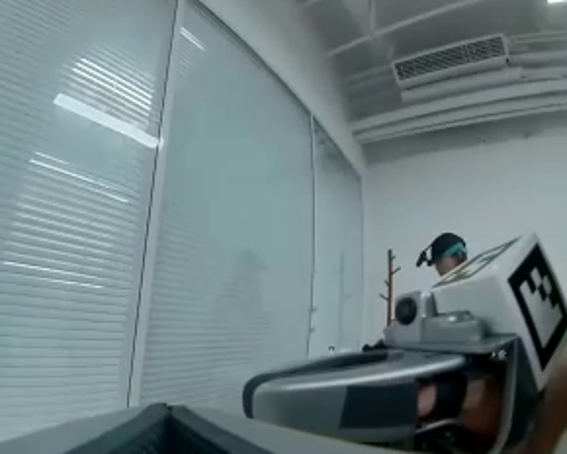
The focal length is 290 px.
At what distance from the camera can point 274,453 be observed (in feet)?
0.218

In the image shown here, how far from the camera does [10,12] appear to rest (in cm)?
46.0

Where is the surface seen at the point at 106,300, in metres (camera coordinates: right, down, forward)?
(-0.433, 0.184, 0.629)

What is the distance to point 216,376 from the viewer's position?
0.919 metres

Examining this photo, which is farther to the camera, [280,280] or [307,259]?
[307,259]

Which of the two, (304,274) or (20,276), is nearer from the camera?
(20,276)

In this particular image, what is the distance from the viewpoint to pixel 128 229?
71.2 cm

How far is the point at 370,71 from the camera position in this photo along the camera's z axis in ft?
9.162

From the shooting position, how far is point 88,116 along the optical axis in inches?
25.31

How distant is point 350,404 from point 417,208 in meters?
2.922

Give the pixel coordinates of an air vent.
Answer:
(450, 57)

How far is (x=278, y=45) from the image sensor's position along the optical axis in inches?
69.55

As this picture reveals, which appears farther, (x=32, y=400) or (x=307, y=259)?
(x=307, y=259)

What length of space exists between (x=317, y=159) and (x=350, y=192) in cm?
66.1

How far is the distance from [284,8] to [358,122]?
118.1cm

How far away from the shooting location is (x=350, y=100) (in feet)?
9.929

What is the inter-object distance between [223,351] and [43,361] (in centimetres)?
61.5

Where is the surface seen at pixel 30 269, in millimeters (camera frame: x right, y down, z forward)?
(-533, 82, 469)
